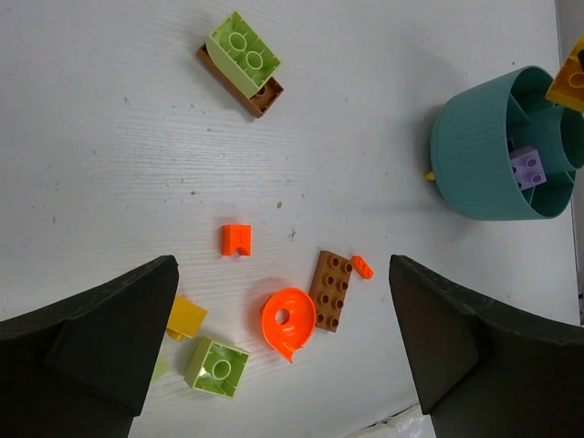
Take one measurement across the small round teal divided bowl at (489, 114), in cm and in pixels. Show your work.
Physical size ≈ 13.4 cm
Opposite edges: (507, 75), (507, 220)
Size in the image = 220 - 75 = 145 px
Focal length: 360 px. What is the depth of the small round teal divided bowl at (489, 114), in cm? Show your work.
Distance from the camera = focal length * physical size / size in the image = 360 * 13.4 / 145 = 33.3 cm
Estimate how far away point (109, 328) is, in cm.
9.7
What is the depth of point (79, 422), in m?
0.085
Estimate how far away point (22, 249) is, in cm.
19.9
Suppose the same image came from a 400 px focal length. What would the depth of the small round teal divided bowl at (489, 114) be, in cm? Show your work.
Distance from the camera = focal length * physical size / size in the image = 400 * 13.4 / 145 = 37.0 cm
